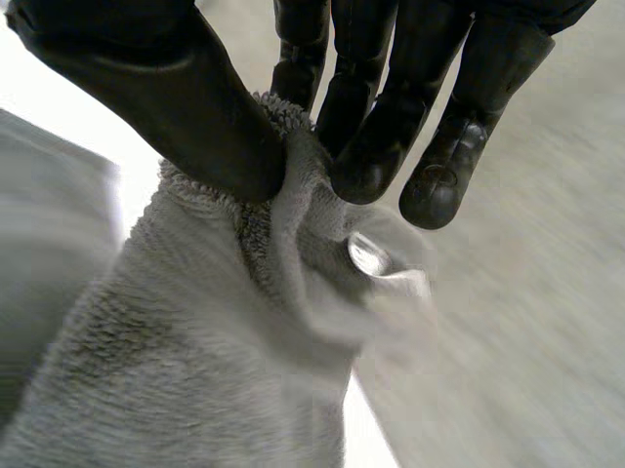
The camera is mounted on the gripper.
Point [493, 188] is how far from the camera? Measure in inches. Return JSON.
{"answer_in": 20.5}
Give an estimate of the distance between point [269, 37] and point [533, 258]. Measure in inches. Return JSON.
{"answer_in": 22.7}
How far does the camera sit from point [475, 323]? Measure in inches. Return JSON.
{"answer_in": 20.4}
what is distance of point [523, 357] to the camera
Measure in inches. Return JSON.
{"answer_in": 19.3}
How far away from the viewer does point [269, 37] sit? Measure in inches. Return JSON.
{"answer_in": 27.8}
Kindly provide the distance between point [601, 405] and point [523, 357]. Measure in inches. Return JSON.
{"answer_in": 3.6}
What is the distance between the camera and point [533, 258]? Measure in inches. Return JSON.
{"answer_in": 19.4}
